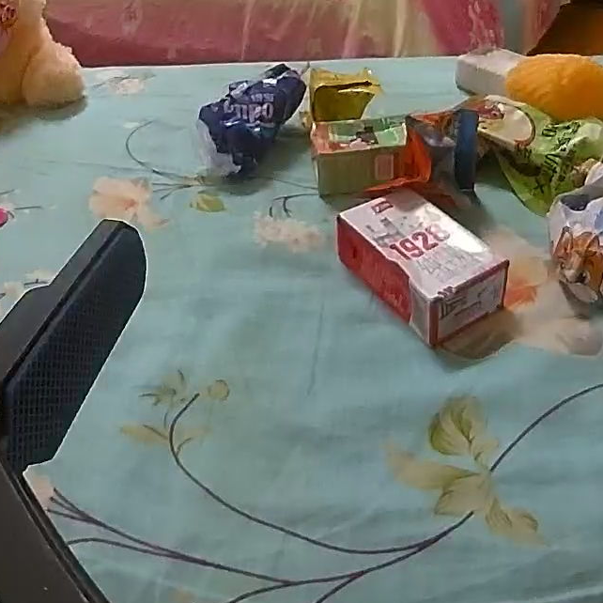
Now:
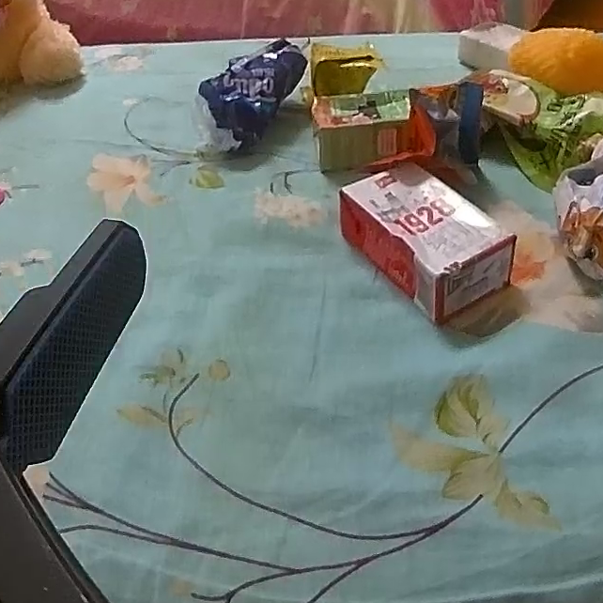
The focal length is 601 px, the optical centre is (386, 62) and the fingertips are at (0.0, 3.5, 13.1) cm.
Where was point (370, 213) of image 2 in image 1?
[366, 238]
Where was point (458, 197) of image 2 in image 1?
[453, 223]
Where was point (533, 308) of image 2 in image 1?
[525, 331]
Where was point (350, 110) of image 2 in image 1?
[348, 135]
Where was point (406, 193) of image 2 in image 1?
[401, 219]
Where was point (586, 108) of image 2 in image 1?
[580, 133]
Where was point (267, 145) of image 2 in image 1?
[266, 169]
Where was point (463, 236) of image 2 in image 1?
[457, 261]
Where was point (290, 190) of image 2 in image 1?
[289, 214]
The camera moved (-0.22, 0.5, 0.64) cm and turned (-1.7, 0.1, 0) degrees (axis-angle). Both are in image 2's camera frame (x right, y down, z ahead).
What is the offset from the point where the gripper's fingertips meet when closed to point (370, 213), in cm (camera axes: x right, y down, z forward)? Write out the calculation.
In image 1: (366, 238)
Lens distortion: small
Without the rotation = (366, 238) rotated by (1.7, -0.1, 0) degrees = (365, 219)
Parallax in y = 219 - 213 = 6 px, too small to triangulate
Depth by eye ≈ 27.8 cm
Right of the camera = (x - centre x) · depth / focal length = (370 - 386) · 27.8 / 601 = -0.7 cm
Down from the camera = (y - centre y) · depth / focal length = (213 - 62) · 27.8 / 601 = 7.0 cm
From the fingertips = (right, down, depth) - fingertips = (-0.7, 7.0, 27.8) - (0.0, 3.5, 13.1) = (-0.7, 3.5, 14.7) cm
If I closed now, would that point be between the fingertips? no
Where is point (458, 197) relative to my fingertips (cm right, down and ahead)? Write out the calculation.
In image 1: (453, 223)
Lens distortion: small
Without the rotation = (453, 223) rotated by (1.7, -0.1, 0) degrees = (451, 204)
Parallax in x = 451 - 458 = -7 px, too small to triangulate
Depth by eye ≈ 28.5 cm
Right of the camera ≈ 3.5 cm
Down from the camera ≈ 6.6 cm
From the fingertips = (right, down, depth) - fingertips = (3.5, 6.6, 28.5) - (0.0, 3.5, 13.1) = (3.5, 3.1, 15.4) cm
If I closed now, would that point be between the fingertips? no
